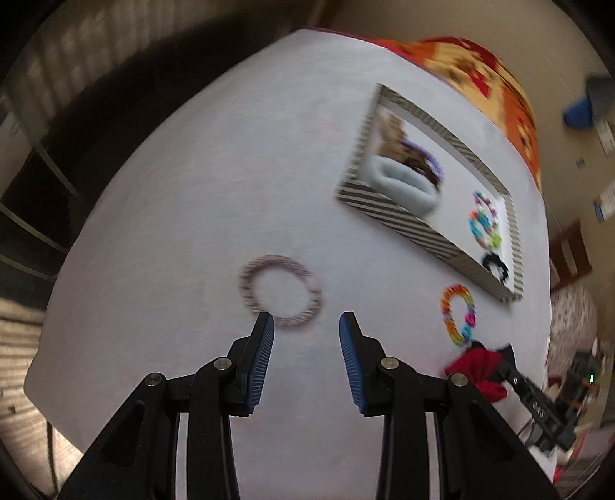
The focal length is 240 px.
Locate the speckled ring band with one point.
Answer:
[280, 291]

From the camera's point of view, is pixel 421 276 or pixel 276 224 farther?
pixel 421 276

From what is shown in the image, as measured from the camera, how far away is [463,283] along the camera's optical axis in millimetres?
252

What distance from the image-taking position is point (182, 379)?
7.1 cm

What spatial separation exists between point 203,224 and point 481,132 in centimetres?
53.2

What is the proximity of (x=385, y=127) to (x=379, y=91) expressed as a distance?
3.73 inches

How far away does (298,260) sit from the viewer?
0.637ft

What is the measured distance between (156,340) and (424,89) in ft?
1.769

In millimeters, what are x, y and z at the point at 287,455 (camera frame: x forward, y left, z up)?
(144, 16, -164)

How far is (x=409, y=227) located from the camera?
218 millimetres

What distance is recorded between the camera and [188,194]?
0.179 meters

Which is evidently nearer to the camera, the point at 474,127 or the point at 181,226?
the point at 181,226

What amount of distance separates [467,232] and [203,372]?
0.350m

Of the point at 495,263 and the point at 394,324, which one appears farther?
the point at 495,263

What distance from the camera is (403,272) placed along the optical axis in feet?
0.738

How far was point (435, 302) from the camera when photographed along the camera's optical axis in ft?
0.752

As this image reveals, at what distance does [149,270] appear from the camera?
0.153m

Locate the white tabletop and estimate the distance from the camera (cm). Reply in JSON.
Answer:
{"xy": [185, 200], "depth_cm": 17.6}

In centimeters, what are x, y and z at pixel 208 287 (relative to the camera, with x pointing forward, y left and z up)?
(16.6, 7.4, -2.2)
